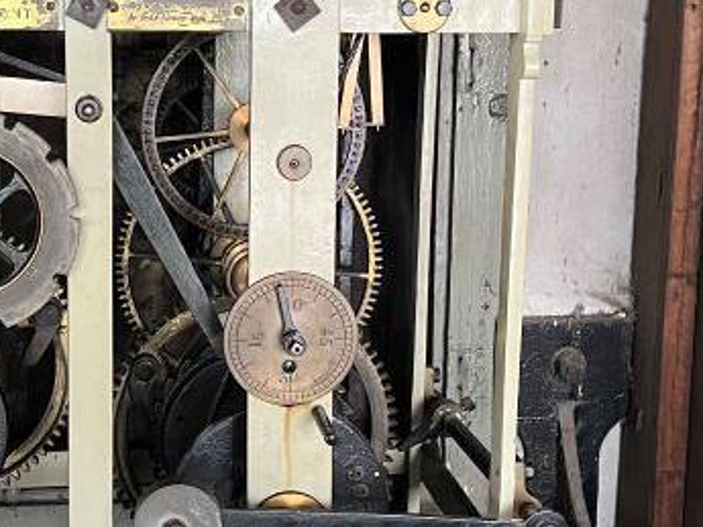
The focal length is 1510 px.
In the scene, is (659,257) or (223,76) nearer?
(223,76)

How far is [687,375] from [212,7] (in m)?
1.15

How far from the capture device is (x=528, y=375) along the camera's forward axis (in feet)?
8.16

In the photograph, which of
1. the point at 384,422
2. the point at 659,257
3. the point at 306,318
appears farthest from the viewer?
the point at 659,257

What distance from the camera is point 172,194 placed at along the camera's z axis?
194cm

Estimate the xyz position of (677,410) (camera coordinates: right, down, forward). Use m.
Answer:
(0.52, 0.23, 2.44)

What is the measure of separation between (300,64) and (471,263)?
0.84 metres

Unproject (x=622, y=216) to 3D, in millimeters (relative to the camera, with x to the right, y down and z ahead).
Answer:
(438, -75, 2492)

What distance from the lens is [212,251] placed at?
6.46 ft

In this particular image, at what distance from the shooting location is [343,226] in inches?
85.4

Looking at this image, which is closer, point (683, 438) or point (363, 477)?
point (363, 477)

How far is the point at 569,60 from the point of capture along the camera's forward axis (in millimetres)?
2427

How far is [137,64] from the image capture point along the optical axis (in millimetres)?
2212

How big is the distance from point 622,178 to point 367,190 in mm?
412

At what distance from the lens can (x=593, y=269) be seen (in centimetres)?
249

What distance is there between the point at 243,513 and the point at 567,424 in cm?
82

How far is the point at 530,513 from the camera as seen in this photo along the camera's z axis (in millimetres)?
1762

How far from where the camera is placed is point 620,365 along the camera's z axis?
8.24ft

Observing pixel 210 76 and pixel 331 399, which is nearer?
pixel 331 399

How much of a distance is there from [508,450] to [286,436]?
27 centimetres

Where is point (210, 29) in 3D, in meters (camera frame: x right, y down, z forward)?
(-0.15, -0.25, 1.63)

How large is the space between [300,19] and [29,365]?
2.26 feet

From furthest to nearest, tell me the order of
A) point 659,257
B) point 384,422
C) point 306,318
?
point 659,257 > point 384,422 > point 306,318
